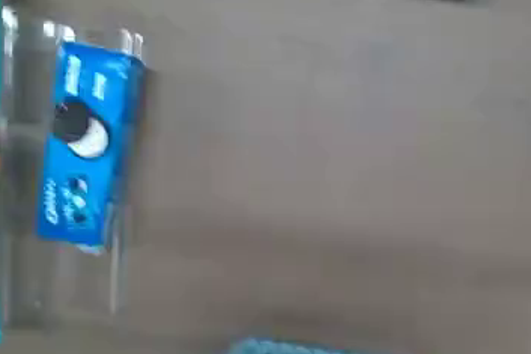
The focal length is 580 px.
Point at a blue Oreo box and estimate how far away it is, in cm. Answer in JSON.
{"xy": [97, 86], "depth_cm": 50.5}
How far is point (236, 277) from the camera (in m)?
0.625
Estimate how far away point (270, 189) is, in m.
0.607
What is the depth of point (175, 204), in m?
0.610
